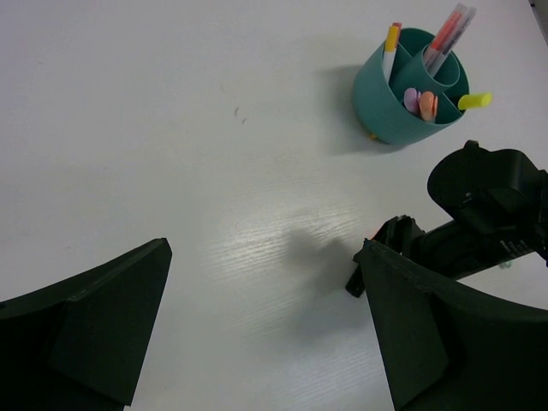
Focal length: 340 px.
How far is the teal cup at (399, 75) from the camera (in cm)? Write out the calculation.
Physical size ≈ 13.8 cm
Endpoints: (379, 46), (437, 131)
Size in the image = √((437 − 379)² + (131 − 46)²) = 103 px
Distance from the camera = focal length × physical size ÷ size in the image = 340 × 13.8 ÷ 103 = 45.6 cm
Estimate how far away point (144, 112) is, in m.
0.41
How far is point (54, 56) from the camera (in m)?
0.39
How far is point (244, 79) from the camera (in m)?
0.47
